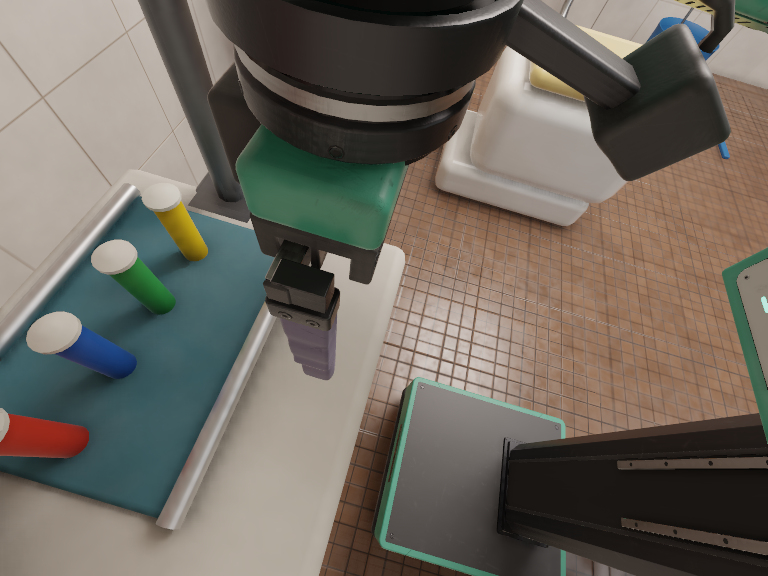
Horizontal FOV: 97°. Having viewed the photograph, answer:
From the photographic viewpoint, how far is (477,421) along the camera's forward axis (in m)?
0.91

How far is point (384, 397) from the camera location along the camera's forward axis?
3.753 feet

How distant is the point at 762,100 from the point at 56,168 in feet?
13.24

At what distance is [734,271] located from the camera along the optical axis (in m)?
0.25

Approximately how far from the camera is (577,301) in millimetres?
1432

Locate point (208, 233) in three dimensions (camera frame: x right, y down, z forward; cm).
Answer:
(-21.2, -6.6, 41.4)

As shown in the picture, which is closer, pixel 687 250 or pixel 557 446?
pixel 557 446

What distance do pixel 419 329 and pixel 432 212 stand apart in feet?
1.88

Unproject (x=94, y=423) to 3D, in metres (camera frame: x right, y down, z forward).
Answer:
(-0.260, 0.122, 0.308)

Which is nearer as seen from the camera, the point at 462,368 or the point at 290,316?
the point at 290,316

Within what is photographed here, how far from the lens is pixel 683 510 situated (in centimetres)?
41.3

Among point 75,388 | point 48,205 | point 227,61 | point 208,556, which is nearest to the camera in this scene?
point 208,556

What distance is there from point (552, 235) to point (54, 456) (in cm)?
171.8

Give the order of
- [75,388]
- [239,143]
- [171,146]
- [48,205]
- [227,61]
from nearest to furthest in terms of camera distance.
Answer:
[239,143] → [75,388] → [48,205] → [171,146] → [227,61]

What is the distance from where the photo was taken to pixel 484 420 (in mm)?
915

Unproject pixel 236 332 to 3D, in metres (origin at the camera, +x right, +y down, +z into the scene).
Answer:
(-0.156, 0.047, 0.363)

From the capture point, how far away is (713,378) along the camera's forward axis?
135.0 cm

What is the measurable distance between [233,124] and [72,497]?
0.37 metres

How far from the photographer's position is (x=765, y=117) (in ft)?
7.76

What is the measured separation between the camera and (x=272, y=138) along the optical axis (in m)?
0.09

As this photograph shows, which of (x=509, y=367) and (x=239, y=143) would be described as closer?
(x=239, y=143)

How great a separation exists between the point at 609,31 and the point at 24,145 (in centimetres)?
339.8

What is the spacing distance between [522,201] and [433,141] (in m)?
1.59
